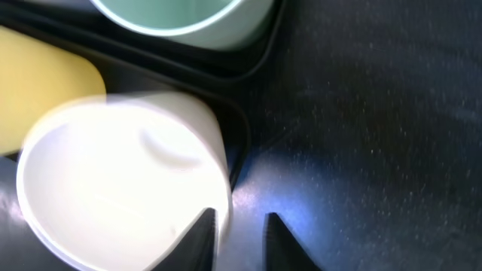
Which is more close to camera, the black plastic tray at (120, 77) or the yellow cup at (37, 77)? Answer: the yellow cup
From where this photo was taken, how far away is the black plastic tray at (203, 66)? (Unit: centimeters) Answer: approx. 15.6cm
